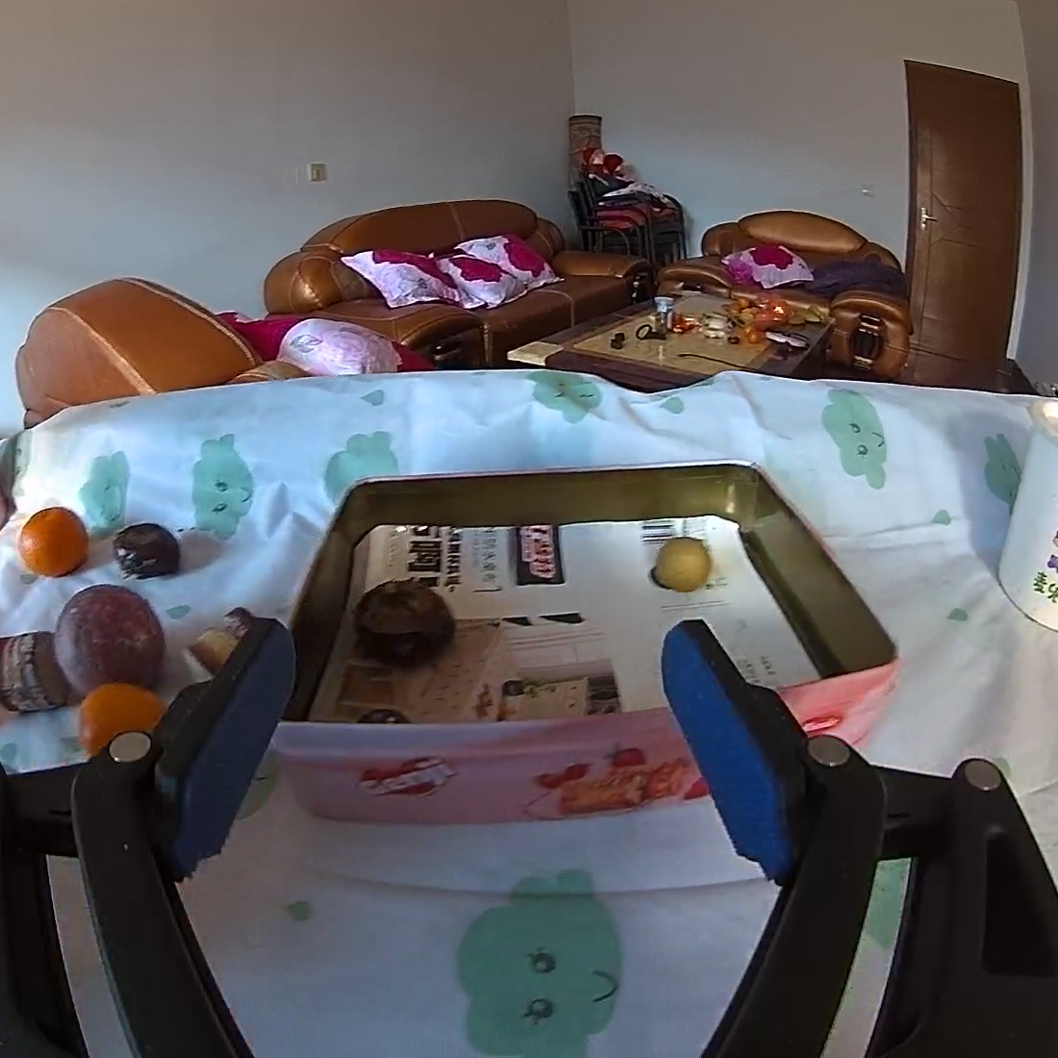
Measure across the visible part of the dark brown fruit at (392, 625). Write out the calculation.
True span ≈ 4.1 cm
Edges: (354, 625), (455, 625)
Span in the image = 455 - 354 = 101 px
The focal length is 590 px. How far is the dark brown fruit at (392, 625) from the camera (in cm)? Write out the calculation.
Distance from the camera = focal length × true span / span in the image = 590 × 4.1 / 101 = 24.0 cm
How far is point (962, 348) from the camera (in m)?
3.053
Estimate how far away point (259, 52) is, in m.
2.125
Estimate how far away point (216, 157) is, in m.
2.170
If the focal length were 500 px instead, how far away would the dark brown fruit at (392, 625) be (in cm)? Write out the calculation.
Distance from the camera = focal length × true span / span in the image = 500 × 4.1 / 101 = 20.3 cm
